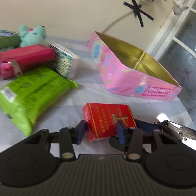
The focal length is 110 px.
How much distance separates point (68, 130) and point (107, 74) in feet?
0.60

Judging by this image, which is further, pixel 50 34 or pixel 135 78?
pixel 50 34

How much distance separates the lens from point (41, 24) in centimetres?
33.1

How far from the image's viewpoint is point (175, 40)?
1.689ft

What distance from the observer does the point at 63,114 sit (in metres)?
0.17

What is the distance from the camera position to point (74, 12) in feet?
1.15

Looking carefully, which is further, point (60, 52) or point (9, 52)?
point (60, 52)

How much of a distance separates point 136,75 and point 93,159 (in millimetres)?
209

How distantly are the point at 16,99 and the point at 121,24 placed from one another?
54.6cm

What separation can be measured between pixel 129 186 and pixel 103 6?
536mm

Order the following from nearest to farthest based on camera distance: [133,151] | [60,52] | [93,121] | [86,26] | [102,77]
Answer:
[133,151]
[93,121]
[60,52]
[102,77]
[86,26]

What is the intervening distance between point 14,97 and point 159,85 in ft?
1.06

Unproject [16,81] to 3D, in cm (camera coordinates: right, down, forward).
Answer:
(-12.6, -2.5, 14.0)

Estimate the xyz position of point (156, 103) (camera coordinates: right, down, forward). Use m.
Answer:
(0.179, 0.018, 0.313)

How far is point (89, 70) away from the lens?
0.28m

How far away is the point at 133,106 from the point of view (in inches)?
10.06

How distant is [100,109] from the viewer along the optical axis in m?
0.14

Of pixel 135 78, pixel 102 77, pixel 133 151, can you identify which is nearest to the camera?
pixel 133 151

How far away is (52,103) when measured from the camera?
0.532ft

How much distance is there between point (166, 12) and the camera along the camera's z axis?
17.38 inches

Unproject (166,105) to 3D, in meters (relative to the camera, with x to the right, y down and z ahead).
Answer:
(0.237, 0.026, 0.338)

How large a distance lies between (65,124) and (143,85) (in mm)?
200

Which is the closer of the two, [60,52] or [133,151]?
[133,151]
